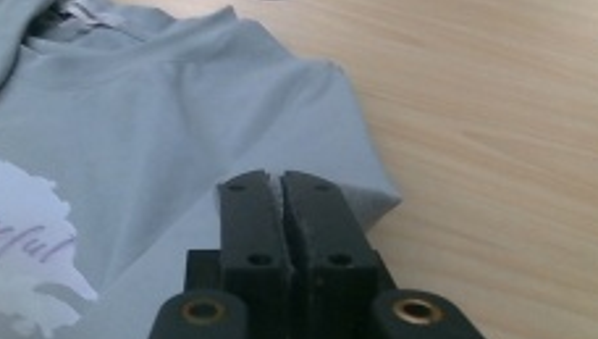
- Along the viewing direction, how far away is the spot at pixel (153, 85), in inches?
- 10.6 inches
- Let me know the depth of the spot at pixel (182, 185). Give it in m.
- 0.231 metres
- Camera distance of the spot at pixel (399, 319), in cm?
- 7.2 centimetres
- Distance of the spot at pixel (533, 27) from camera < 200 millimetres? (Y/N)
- N
